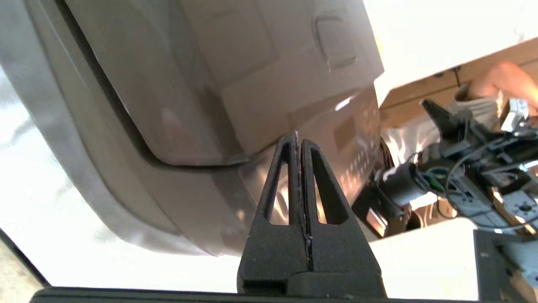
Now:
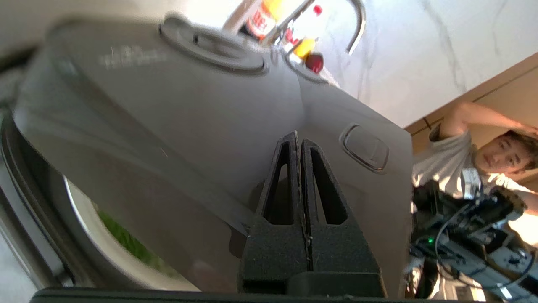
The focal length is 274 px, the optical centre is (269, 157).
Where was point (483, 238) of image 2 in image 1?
[501, 179]
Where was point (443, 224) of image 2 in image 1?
[463, 157]
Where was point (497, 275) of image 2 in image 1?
[498, 218]
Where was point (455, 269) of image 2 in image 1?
[457, 206]
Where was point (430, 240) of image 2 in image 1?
[443, 173]
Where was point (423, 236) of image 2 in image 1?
[436, 166]
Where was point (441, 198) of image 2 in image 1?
[472, 127]
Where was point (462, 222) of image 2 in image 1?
[486, 158]
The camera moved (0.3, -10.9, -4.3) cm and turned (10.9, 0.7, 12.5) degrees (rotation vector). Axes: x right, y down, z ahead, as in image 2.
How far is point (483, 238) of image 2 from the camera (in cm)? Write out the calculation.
In image 1: (501, 179)
Lens distortion: small
Without the rotation = (501, 179) rotated by (-10.9, -0.7, -12.5) degrees = (504, 180)
Disparity in y = 180 - 238 = -58 px
Pixels from centre = 180 - 157 = 23 px
Depth = (focal length × move down - pixels from centre × move ahead) / disparity = (274 × (-10.9) - 23 × (-4.3)) / (-58) = (-2986.6 - (-98.9)) / (-58) = -2887.7 / (-58) = 49.8 cm
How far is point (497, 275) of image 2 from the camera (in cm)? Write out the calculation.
In image 1: (498, 218)
Lens distortion: small
Without the rotation = (498, 218) rotated by (-10.9, -0.7, -12.5) degrees = (516, 220)
Disparity in y = 220 - 275 = -55 px
Pixels from centre = 220 - 157 = 63 px
Depth = (focal length × move down - pixels from centre × move ahead) / disparity = (274 × (-10.9) - 63 × (-4.3)) / (-55) = (-2986.6 - (-270.9)) / (-55) = -2715.7 / (-55) = 49.4 cm
